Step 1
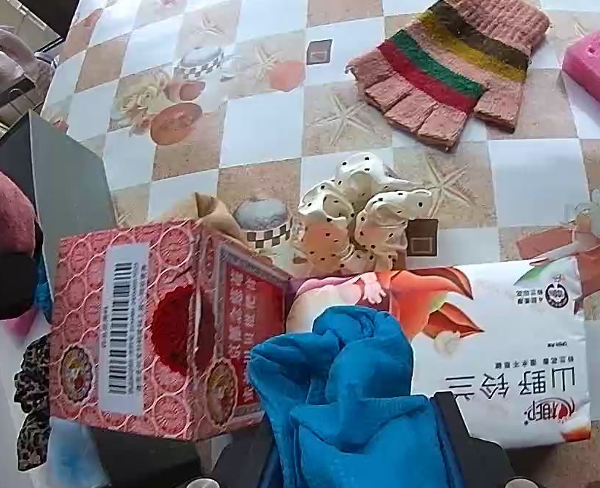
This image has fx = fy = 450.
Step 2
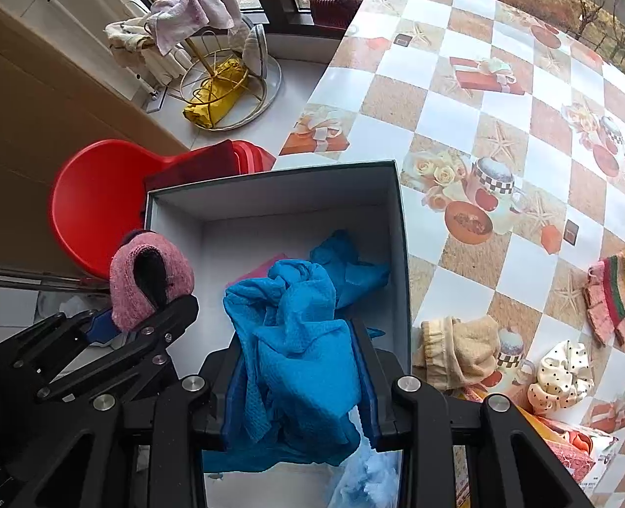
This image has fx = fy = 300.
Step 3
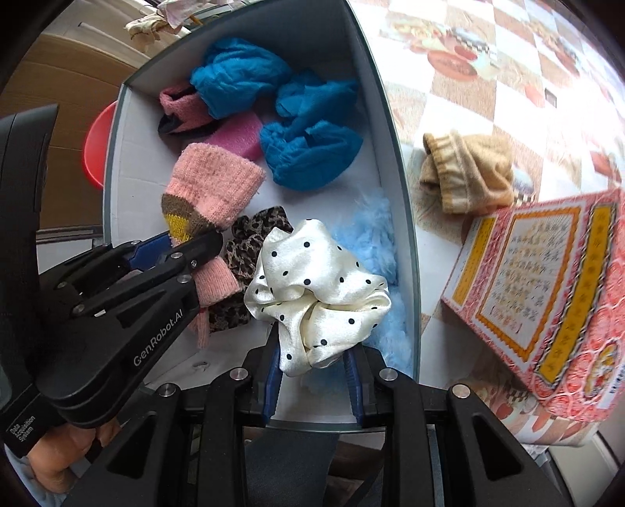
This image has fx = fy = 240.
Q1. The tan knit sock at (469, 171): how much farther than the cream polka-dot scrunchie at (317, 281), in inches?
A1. 1.3 inches.

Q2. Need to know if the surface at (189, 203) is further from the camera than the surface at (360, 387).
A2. Yes.

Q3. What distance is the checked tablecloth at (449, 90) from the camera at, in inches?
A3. 5.9 inches.

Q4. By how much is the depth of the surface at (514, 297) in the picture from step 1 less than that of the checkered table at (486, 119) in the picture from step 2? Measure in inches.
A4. 3.4 inches.

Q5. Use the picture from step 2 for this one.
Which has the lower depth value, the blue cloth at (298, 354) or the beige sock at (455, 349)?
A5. The blue cloth.

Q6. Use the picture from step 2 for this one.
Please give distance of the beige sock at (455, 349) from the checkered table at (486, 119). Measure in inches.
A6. 9.9 inches.

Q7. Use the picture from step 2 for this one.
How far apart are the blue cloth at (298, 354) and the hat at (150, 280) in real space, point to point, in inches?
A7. 3.6 inches.

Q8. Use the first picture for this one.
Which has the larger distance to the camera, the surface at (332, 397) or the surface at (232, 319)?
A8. The surface at (232, 319).

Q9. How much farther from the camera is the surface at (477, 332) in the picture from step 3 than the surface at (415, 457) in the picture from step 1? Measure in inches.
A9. 0.8 inches.

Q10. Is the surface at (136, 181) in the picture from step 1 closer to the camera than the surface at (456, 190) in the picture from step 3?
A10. No.

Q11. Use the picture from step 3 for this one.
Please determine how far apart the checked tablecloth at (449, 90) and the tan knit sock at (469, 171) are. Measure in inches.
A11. 4.1 inches.

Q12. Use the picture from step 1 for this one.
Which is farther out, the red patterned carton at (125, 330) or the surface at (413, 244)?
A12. The surface at (413, 244).

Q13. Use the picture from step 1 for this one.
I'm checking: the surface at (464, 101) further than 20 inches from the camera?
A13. No.

